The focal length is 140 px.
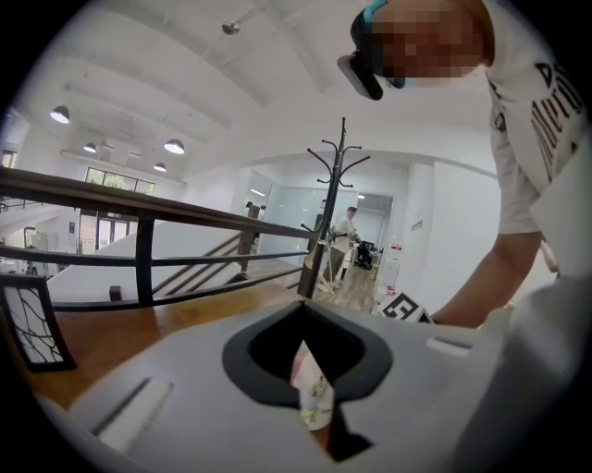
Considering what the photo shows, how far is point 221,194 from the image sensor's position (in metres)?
3.322

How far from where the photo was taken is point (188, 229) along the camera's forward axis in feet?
5.494

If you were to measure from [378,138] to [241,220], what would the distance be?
1.872 meters

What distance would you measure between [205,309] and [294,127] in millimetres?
2733

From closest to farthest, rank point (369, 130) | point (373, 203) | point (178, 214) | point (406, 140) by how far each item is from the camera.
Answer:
1. point (178, 214)
2. point (406, 140)
3. point (369, 130)
4. point (373, 203)

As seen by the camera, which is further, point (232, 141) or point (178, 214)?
point (232, 141)

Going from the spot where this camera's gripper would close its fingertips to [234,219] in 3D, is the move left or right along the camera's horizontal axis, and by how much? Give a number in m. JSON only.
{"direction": "left", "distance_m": 0.318}

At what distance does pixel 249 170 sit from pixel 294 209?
1.693m

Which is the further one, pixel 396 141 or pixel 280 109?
pixel 280 109

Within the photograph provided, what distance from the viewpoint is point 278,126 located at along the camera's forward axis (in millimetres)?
2272

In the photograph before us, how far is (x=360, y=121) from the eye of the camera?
5.018 ft

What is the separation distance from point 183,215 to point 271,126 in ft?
9.449

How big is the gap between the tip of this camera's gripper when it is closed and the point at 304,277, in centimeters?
127.3

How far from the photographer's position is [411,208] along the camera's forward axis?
218.9 centimetres

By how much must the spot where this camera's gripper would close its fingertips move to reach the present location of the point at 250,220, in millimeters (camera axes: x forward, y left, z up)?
(625, 270, 130)

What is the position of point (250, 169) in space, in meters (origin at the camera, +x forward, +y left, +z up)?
(3.281, 1.229, 1.666)

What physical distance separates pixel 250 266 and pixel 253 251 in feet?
4.593

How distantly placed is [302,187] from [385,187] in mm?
2273

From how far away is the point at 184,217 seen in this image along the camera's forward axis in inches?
17.46

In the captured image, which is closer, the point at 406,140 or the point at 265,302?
the point at 265,302

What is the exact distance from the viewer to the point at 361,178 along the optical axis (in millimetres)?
3276

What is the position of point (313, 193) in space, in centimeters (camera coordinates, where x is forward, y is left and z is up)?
(392.8, -43.4, 118.3)

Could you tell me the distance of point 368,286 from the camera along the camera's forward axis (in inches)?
128.85

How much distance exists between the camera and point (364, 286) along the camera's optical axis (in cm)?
321.5

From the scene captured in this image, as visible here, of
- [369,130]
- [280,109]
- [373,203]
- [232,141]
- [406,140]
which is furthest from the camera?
[373,203]

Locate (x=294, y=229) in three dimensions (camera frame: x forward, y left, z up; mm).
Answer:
(1146, 29, 39)

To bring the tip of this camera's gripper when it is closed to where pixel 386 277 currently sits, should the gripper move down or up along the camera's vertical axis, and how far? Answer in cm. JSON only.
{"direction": "down", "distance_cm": 77.1}
